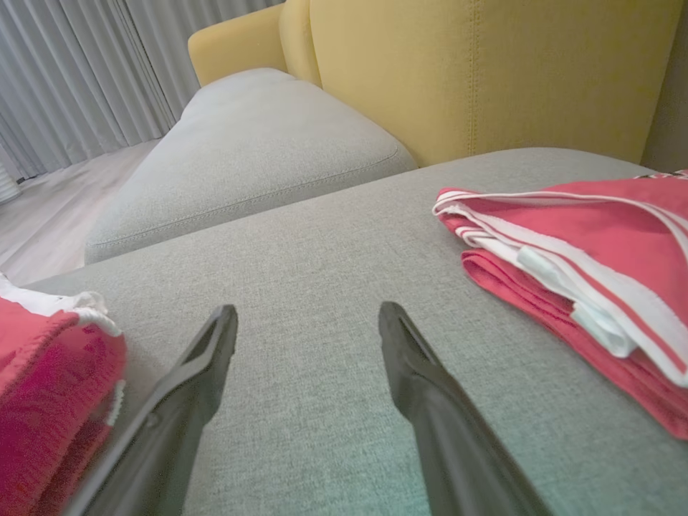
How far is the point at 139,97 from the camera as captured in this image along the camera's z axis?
9.956ft

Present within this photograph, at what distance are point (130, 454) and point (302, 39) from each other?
1671mm

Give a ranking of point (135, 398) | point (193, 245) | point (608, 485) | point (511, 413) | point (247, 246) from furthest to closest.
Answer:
point (193, 245) > point (247, 246) > point (135, 398) > point (511, 413) > point (608, 485)

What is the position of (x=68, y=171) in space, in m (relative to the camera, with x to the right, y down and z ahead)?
(-2.416, -0.772, 2.887)

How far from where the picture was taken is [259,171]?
0.541 metres

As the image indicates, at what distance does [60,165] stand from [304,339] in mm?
4087

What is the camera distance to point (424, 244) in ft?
0.796

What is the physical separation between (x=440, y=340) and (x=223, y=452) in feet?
0.361

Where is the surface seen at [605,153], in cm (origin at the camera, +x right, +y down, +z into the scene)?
(36.9, -14.8, 54.7)

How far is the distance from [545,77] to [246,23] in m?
2.439

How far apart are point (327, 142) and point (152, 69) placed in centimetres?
322.3

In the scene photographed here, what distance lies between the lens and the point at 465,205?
0.758 ft

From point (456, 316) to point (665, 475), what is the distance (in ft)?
0.306

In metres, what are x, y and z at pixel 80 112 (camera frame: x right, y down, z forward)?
(-2.345, -1.316, 2.973)

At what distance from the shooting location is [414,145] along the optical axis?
63.0cm

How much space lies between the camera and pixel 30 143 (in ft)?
9.761

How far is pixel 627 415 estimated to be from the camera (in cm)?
13.4

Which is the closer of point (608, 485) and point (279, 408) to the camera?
point (608, 485)

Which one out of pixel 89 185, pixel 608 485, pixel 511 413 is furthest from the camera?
pixel 89 185

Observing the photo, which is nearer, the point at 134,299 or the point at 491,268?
the point at 491,268

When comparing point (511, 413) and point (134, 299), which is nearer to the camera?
point (511, 413)

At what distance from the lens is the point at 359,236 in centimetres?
26.7

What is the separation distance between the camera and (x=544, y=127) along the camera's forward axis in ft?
1.651
